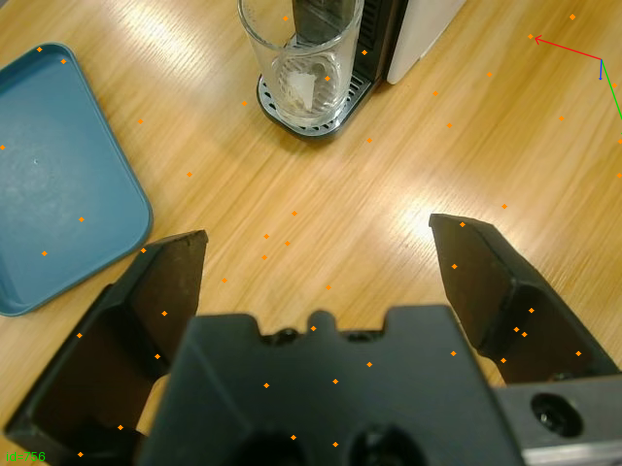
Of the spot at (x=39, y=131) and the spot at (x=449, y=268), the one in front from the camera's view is the spot at (x=449, y=268).
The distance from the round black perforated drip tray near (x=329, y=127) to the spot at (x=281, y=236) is 0.102 meters.
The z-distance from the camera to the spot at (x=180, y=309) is 0.098 meters.
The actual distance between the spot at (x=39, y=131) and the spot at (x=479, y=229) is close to 0.388 meters.
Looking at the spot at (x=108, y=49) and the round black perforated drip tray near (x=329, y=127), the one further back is the spot at (x=108, y=49).
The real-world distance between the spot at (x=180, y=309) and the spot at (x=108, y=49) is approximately 0.335 meters.
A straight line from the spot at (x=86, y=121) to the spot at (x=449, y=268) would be 0.344 meters long.
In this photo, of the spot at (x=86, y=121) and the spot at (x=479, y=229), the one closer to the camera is the spot at (x=479, y=229).
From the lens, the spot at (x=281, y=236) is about 0.259 meters away.
